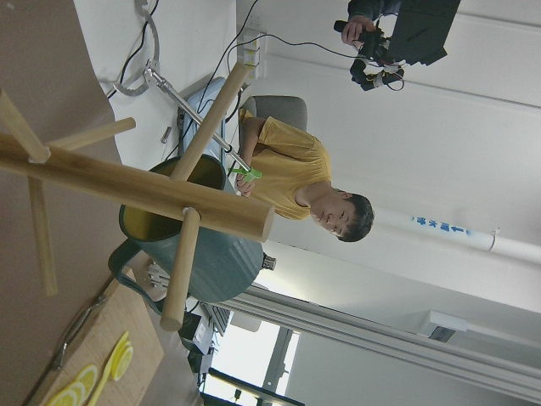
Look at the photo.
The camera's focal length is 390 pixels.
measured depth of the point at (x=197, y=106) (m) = 1.0
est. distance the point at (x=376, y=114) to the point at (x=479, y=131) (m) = 0.6
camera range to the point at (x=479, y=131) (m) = 2.4
